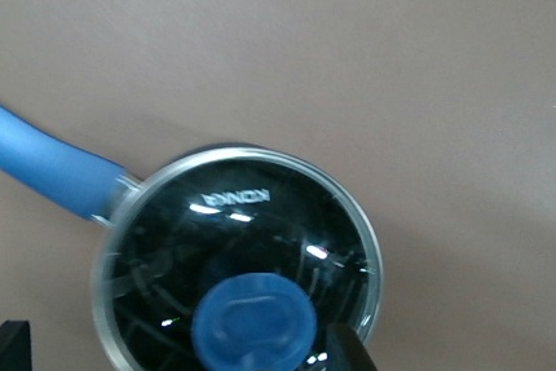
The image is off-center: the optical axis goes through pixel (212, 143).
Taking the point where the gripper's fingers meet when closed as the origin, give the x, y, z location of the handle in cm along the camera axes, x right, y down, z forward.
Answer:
(-7.5, -4.1, 14.7)
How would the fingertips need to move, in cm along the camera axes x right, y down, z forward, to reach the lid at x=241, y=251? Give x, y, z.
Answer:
(2.8, 0.4, 14.5)
